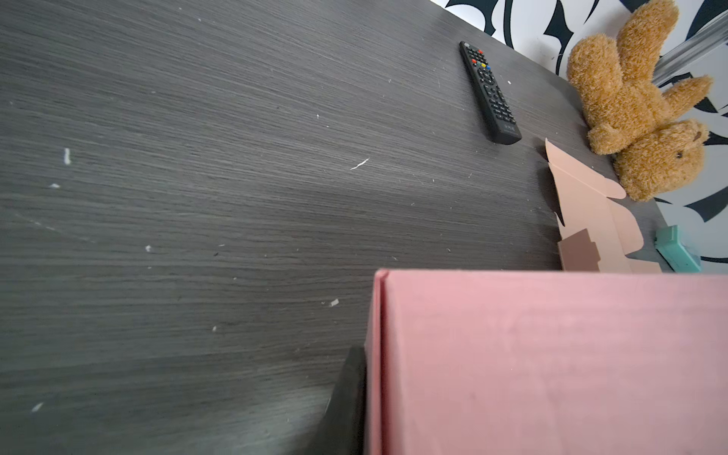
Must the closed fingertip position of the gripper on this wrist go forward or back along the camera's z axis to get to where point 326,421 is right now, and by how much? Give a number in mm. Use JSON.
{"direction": "back", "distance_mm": 32}

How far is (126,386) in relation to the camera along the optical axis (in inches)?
4.91

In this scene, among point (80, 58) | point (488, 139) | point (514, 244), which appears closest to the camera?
point (80, 58)

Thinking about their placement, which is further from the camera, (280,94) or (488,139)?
(488,139)

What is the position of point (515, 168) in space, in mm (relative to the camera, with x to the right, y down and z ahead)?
(191, -61, 344)

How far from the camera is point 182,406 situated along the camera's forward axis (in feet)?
0.429

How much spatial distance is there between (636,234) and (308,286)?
1.723 ft

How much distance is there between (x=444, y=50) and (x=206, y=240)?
0.389m

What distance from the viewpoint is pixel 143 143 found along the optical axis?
0.543 feet

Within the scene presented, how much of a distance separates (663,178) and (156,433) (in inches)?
27.93

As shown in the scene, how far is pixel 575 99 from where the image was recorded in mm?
550

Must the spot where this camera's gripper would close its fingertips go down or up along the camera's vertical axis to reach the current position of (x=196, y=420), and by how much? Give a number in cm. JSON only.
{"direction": "down", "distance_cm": 4.7}

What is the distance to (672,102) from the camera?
18.26 inches

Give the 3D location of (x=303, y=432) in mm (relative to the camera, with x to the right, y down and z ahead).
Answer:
(-41, 117, 148)

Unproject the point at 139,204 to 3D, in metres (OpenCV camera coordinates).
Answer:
(-0.141, -0.007, 0.153)

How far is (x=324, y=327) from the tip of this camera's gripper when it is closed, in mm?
87

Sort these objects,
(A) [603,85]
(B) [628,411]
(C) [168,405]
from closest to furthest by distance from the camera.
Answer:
(B) [628,411] → (C) [168,405] → (A) [603,85]

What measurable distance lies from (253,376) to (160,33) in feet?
0.804

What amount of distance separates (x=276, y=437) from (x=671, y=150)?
26.30 inches

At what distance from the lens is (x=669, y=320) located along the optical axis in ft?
0.206

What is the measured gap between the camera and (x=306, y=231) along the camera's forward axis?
0.191 metres

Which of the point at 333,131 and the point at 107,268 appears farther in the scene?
the point at 333,131

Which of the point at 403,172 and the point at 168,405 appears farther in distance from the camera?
the point at 403,172

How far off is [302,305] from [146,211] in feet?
0.356

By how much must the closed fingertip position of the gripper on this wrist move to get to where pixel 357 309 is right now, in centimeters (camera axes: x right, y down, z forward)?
(-1.1, 1.3, 9.2)

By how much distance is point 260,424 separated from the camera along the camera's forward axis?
0.463 ft

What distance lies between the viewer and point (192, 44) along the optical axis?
206mm
